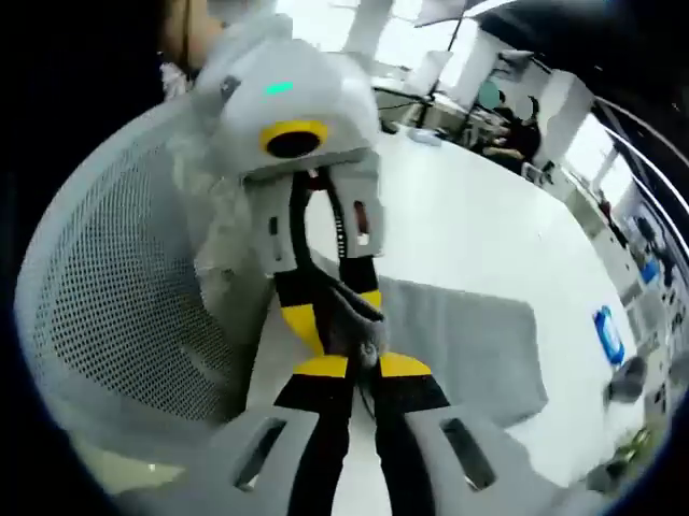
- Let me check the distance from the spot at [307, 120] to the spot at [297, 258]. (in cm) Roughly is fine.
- 9 centimeters
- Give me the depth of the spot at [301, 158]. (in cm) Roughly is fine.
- 11 centimeters
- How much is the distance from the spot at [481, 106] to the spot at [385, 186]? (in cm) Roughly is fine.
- 181 centimeters
